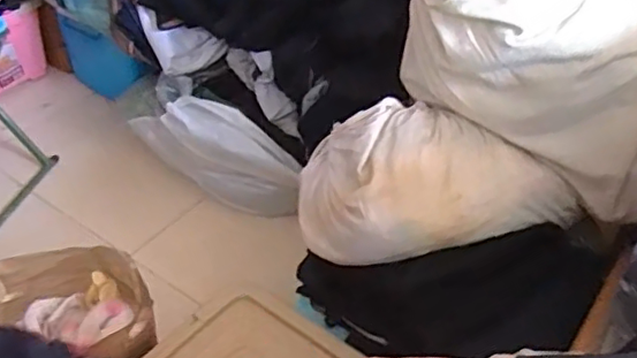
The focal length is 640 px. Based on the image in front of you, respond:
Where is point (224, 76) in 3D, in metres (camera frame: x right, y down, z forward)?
(-0.236, -0.254, 1.569)

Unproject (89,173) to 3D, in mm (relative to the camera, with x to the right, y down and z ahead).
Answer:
(-599, -15, 1624)

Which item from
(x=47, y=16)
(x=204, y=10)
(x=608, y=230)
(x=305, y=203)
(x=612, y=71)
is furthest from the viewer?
(x=47, y=16)

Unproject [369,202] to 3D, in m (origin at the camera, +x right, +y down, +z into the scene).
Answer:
(0.062, 0.029, 0.815)

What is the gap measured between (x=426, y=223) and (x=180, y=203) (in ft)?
2.938

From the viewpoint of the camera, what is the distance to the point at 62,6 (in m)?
1.655

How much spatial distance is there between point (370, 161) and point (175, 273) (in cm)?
78.4

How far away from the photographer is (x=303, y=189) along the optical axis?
3.191 ft

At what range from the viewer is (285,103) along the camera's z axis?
4.971 feet

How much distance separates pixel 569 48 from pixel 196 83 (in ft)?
3.217

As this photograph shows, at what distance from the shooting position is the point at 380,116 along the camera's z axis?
2.849ft

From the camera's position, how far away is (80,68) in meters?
1.989

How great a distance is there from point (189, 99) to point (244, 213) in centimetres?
30.4

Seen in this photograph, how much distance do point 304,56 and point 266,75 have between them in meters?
0.151

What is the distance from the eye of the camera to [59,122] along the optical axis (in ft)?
5.847

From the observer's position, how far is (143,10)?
4.725 feet

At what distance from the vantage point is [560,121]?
0.847 metres

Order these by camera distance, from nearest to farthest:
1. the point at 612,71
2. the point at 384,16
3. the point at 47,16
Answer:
1. the point at 612,71
2. the point at 384,16
3. the point at 47,16

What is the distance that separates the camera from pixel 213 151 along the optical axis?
1.416 metres

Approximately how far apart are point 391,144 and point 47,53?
1461mm

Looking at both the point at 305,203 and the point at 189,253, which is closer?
the point at 305,203

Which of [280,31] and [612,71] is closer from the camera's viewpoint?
[612,71]

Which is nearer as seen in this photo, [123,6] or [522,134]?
[522,134]
